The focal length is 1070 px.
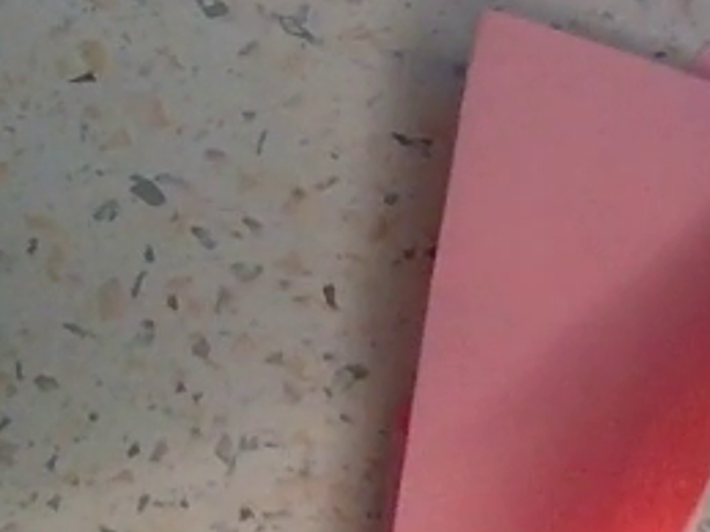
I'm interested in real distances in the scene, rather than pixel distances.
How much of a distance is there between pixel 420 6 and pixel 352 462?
0.068 m

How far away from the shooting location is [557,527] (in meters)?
0.169

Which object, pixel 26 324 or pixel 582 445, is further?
pixel 582 445

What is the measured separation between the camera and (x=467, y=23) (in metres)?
0.164

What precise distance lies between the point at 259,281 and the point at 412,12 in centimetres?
4.6

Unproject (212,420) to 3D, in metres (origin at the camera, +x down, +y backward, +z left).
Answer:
(0.021, -0.146, 0.019)

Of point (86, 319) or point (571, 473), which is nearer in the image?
point (86, 319)

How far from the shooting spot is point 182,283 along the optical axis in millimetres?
145

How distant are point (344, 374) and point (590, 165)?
0.177 ft

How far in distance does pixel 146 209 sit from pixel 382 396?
0.142 ft

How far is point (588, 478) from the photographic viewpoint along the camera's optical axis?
17.2cm

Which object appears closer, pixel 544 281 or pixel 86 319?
pixel 86 319

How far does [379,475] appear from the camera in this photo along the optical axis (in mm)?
157

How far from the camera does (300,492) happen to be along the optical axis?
0.152m

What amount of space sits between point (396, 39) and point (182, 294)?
4.9 centimetres

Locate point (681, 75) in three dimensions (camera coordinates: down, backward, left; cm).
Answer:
(-3.2, -18.0, -5.5)

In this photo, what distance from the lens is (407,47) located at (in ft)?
0.525

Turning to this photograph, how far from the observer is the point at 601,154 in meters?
0.173

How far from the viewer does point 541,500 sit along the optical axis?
16.8 centimetres

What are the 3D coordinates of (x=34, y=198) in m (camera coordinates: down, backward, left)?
(-0.008, -0.137, 0.040)
